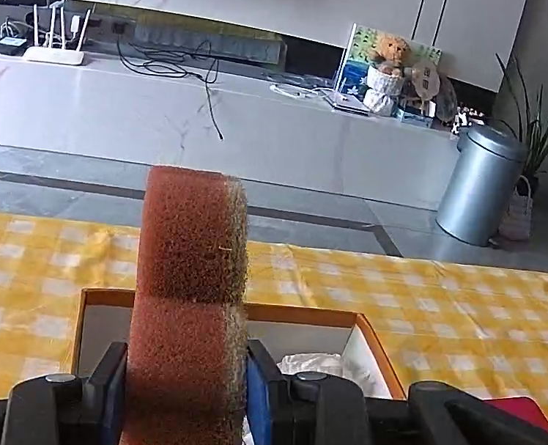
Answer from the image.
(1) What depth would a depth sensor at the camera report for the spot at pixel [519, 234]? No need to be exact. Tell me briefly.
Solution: Somewhere near 2.1 m.
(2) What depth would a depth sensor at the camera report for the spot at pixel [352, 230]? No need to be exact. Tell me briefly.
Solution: Somewhere near 1.8 m.
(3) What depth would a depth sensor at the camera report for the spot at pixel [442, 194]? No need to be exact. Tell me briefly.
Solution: Somewhere near 2.1 m.
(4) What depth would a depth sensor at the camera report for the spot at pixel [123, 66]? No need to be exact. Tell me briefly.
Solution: Somewhere near 1.7 m.
